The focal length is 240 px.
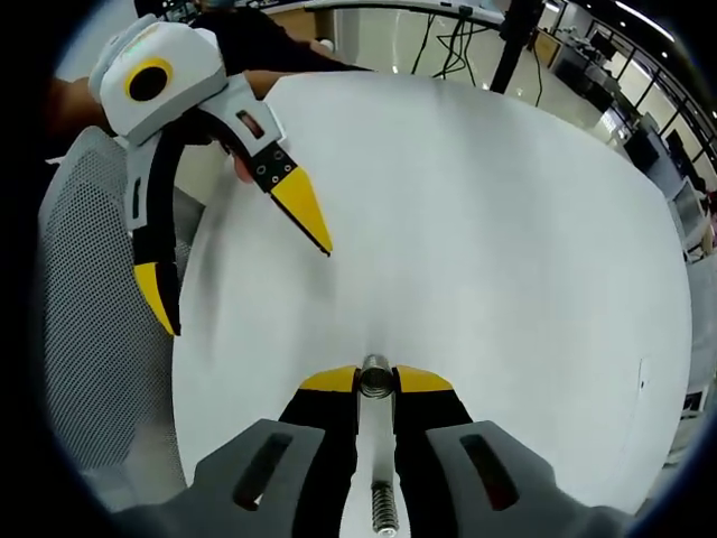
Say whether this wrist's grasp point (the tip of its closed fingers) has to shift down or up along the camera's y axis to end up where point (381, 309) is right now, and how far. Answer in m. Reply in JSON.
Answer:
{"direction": "up", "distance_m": 0.030}

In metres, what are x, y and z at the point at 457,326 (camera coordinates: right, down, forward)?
(0.067, 0.046, 0.164)

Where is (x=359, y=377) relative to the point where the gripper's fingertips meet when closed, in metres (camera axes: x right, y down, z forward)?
(-0.008, -0.008, -0.019)

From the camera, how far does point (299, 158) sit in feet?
0.719

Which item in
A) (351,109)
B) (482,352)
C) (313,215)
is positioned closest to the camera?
(313,215)

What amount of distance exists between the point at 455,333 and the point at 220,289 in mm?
192

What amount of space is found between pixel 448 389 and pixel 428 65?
239.1cm

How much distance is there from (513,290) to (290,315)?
0.593 feet

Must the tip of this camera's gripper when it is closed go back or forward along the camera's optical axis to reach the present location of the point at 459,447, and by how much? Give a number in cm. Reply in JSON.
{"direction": "back", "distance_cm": 8.1}

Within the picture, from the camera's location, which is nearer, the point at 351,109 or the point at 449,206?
the point at 449,206

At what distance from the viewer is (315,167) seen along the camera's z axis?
21.4 cm

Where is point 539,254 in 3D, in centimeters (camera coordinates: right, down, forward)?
(16.5, -1.0, 18.4)

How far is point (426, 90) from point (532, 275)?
0.945 feet

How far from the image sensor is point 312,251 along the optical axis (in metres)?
0.184

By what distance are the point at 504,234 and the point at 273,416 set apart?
0.245m

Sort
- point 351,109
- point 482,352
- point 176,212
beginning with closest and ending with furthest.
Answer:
point 482,352 → point 176,212 → point 351,109

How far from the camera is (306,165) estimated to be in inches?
8.49

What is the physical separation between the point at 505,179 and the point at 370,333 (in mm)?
210

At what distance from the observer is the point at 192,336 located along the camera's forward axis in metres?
0.158

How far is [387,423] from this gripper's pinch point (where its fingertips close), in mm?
52

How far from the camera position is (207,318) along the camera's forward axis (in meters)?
0.164

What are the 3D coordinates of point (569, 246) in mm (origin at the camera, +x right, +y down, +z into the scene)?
(221, -21, 188)

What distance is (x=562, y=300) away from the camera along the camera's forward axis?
16.8 centimetres

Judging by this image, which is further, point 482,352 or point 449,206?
point 449,206

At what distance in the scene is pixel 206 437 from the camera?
12.7cm

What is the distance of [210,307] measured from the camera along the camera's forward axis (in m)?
0.167
